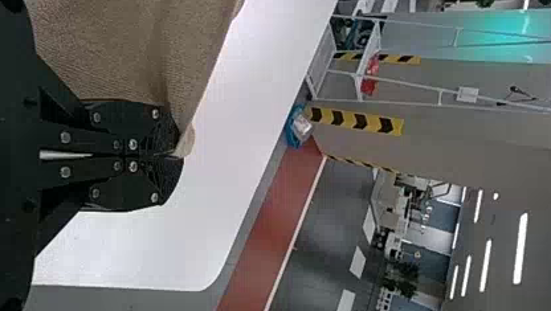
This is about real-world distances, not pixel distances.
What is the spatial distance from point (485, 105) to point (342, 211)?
115.01 inches

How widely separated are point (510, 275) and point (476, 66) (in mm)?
5145

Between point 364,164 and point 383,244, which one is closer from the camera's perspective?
point 364,164

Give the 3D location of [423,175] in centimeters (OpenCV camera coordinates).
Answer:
(132.5, 17.8, 255.1)

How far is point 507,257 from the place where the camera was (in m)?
5.579

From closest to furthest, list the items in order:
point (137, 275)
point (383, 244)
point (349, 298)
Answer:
1. point (137, 275)
2. point (349, 298)
3. point (383, 244)

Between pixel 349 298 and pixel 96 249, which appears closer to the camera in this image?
pixel 96 249

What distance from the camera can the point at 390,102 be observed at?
2082mm

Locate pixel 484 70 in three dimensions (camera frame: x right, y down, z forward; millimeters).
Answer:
(1515, -616, 2042)

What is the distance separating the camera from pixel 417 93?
2149 millimetres

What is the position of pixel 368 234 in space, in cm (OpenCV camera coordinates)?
(237.6, 202.3, 727.9)

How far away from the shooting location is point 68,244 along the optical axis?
9.99 inches

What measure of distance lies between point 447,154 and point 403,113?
0.448 metres

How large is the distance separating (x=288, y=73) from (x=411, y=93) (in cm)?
196.7

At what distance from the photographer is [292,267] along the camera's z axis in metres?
3.158

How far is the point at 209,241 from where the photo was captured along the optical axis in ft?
1.384

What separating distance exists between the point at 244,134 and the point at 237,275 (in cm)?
196.8

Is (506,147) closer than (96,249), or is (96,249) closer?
(96,249)

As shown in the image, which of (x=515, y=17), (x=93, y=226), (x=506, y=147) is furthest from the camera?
(x=515, y=17)

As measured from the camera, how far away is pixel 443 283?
1150.2cm

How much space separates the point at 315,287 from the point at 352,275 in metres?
2.690

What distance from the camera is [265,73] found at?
459 millimetres

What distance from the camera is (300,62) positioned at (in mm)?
541
